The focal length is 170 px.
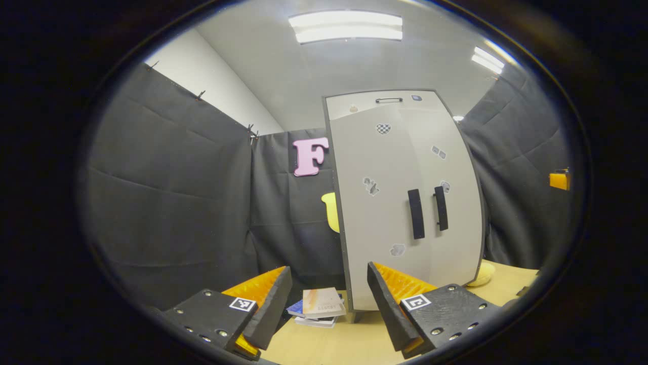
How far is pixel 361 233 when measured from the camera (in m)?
0.474

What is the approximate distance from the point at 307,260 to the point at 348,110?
102.7cm

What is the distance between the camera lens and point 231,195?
3.172 ft

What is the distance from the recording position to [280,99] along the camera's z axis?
92.09 inches

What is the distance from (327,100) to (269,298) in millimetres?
769

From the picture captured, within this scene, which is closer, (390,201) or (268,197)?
(390,201)

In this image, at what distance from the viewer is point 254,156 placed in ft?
4.134

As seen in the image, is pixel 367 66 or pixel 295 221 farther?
pixel 367 66

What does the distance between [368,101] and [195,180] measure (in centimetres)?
99.6

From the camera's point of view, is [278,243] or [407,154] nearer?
[407,154]

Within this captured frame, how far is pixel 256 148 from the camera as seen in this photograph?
128.6cm

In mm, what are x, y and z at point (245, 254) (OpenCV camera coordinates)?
(-532, 533, 910)

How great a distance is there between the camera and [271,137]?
131.4cm

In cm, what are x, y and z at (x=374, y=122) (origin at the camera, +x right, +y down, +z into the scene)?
(18.4, -26.0, 53.4)

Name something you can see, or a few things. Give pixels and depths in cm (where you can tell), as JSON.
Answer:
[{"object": "table", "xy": [324, 344]}, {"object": "tall grey cabinet", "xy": [379, 223], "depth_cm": 46.1}]

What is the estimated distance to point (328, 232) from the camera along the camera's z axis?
103.0 centimetres

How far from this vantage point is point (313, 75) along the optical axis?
1780 millimetres

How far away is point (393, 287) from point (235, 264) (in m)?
1.051
